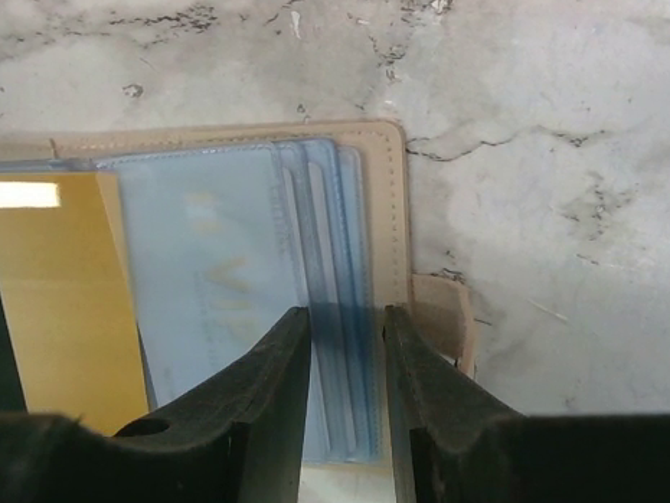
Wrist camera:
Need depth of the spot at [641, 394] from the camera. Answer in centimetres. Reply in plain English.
The spot at [641, 394] is at a depth of 14.1 cm.
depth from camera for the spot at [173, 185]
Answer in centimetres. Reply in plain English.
The camera sees the spot at [173, 185] at a depth of 15.5 cm.
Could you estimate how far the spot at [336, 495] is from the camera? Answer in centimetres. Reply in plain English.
The estimated depth of the spot at [336, 495] from the camera is 18.0 cm.
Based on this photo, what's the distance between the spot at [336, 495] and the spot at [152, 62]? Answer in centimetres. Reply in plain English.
The vector from the spot at [336, 495] to the spot at [152, 62] has a length of 14.0 cm.
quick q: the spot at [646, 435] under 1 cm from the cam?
no
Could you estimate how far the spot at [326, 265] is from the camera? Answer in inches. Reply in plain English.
The distance between the lens and the spot at [326, 265] is 5.9 in.
